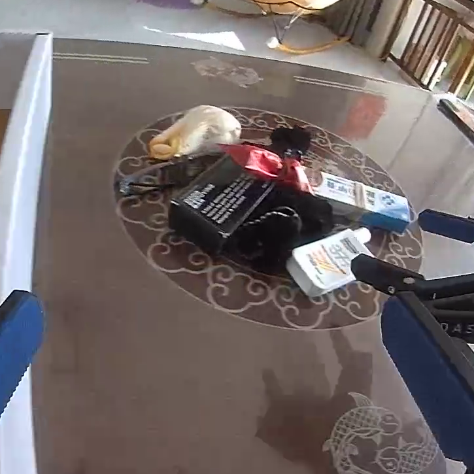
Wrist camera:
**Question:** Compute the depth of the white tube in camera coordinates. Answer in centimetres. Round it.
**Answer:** Approximately 35 centimetres

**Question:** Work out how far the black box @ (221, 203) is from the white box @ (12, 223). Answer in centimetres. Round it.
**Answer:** Approximately 19 centimetres

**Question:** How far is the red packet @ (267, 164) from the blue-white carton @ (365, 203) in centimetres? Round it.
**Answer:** Approximately 13 centimetres

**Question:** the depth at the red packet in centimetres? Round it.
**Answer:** Approximately 37 centimetres

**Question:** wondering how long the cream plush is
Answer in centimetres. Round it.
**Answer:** Approximately 10 centimetres

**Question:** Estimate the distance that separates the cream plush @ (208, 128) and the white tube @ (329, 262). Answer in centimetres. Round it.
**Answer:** Approximately 18 centimetres

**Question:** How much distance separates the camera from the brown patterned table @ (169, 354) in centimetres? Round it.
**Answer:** Approximately 27 centimetres

